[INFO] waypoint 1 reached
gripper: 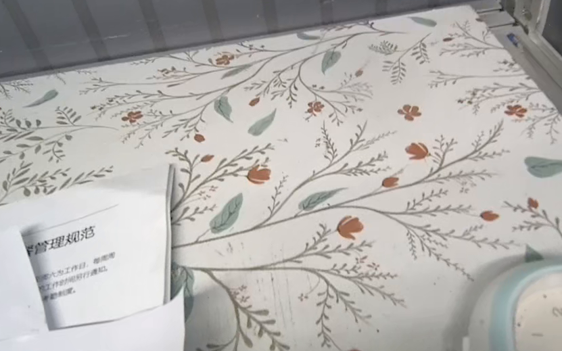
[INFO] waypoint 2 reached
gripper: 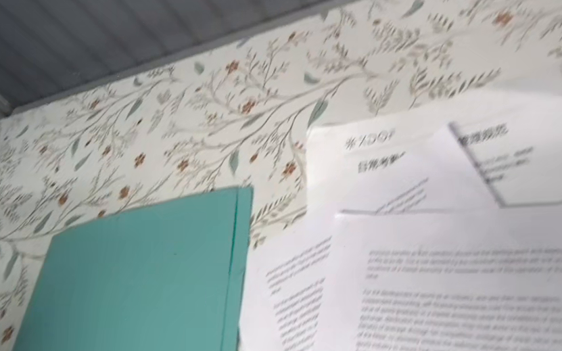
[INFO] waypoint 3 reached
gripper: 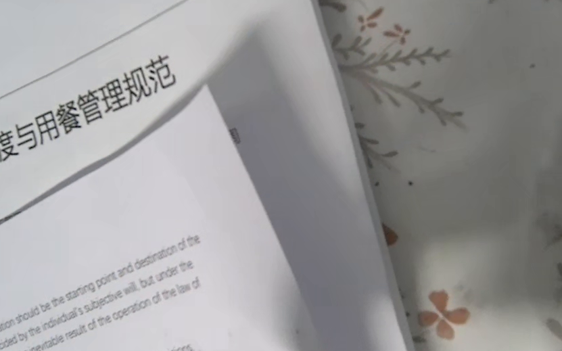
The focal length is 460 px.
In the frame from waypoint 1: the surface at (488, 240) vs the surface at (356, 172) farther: the surface at (356, 172)
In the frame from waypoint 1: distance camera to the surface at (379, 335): 21.2 centimeters
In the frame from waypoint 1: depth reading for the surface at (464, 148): 28.8 centimeters
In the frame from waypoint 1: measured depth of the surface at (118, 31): 46.0 centimeters
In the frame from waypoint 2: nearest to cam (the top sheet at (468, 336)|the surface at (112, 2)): the top sheet at (468, 336)
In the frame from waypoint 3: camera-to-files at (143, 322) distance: 14.8 centimeters
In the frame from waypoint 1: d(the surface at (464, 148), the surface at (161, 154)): 20.9 centimeters
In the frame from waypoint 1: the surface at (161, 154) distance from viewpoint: 33.5 centimeters
